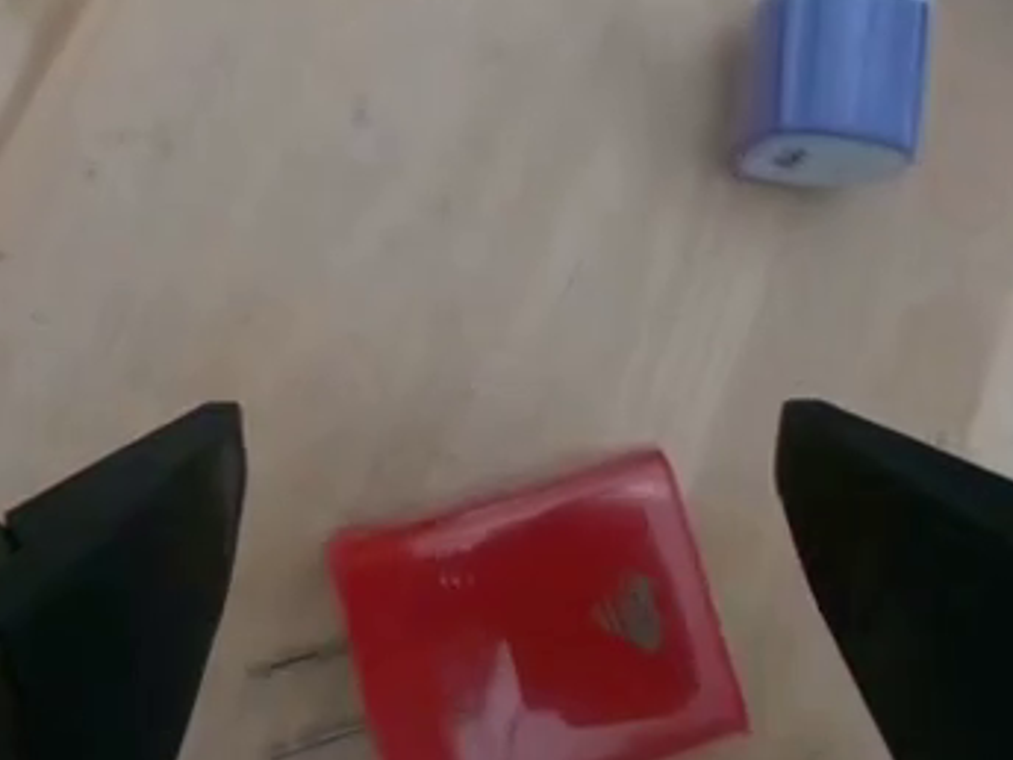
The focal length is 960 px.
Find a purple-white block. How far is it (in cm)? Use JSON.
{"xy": [831, 69], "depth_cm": 16.0}
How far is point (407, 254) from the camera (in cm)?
17.2
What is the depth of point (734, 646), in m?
0.166
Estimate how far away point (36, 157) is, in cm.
16.7
